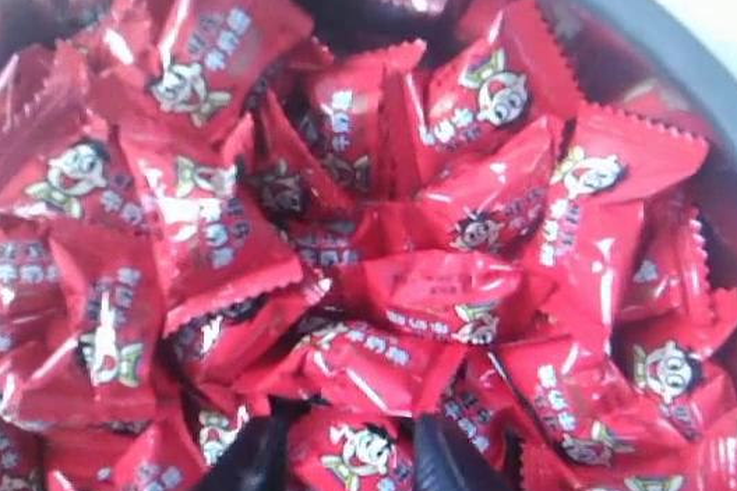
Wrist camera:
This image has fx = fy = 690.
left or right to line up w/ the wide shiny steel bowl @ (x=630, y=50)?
Right.
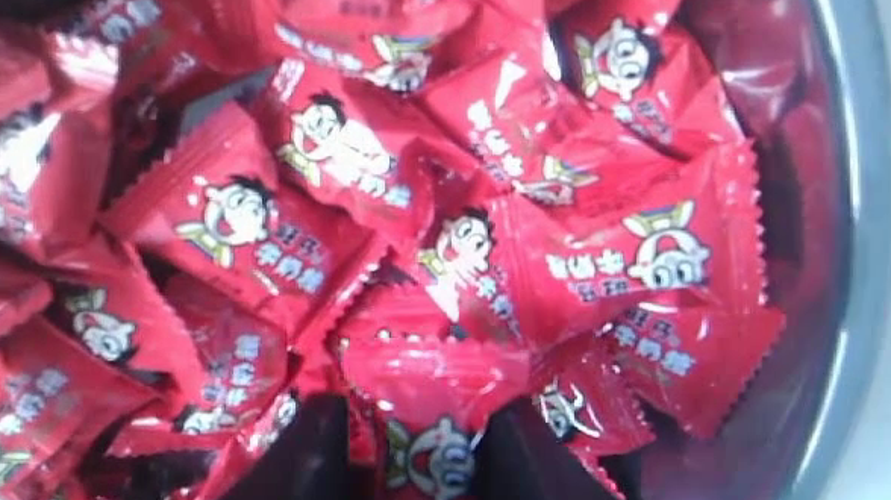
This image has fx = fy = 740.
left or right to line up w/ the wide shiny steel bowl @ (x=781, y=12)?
Right.
